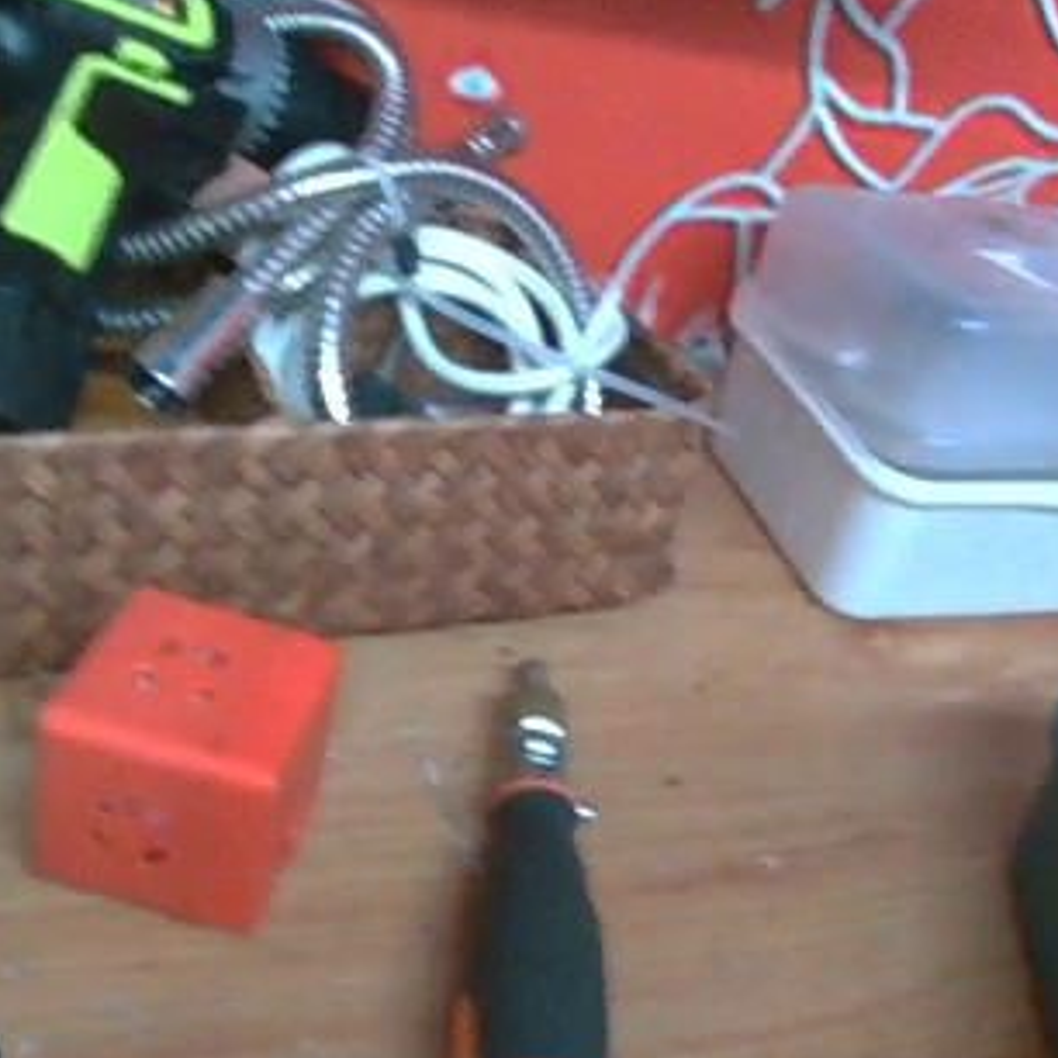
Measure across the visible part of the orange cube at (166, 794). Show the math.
Physical span ≈ 7.7 cm
Opposite edges: (135, 901), (221, 610)
Span in the image = √((221 − 135)² + (901 − 610)²) = 303 px
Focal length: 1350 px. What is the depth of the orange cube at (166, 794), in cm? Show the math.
Distance = focal length × physical span ÷ span in the image = 1350 × 7.7 ÷ 303 = 34.3 cm
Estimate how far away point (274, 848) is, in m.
0.34
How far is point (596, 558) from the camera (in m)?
0.47
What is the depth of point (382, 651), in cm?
45.6
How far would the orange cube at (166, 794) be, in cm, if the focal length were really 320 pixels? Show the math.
Distance = focal length × physical span ÷ span in the image = 320 × 7.7 ÷ 303 = 8.1 cm
